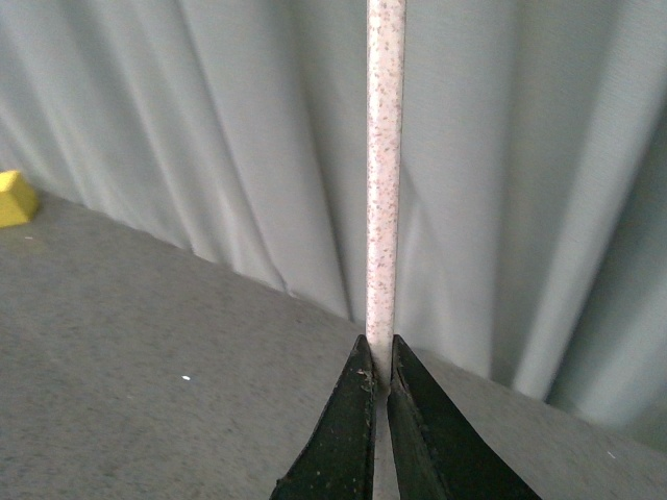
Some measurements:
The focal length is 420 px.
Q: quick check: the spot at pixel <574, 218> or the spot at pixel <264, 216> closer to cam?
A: spot at pixel <574, 218>
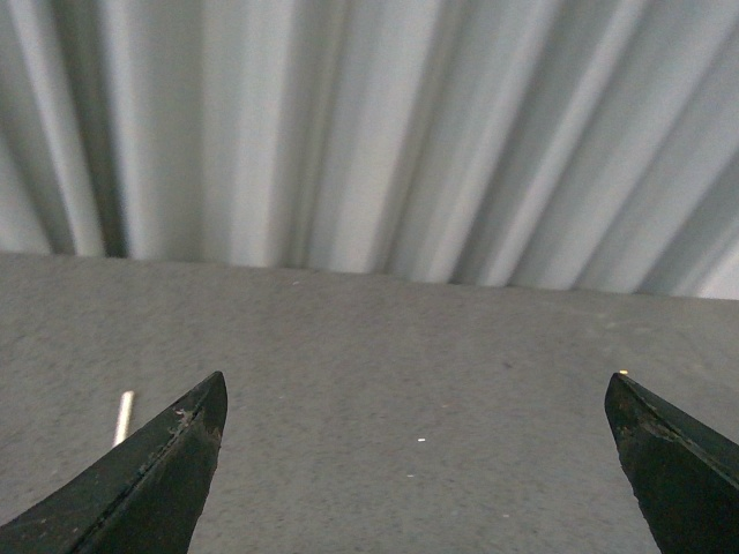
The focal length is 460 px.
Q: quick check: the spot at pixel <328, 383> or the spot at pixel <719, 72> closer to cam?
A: spot at pixel <328, 383>
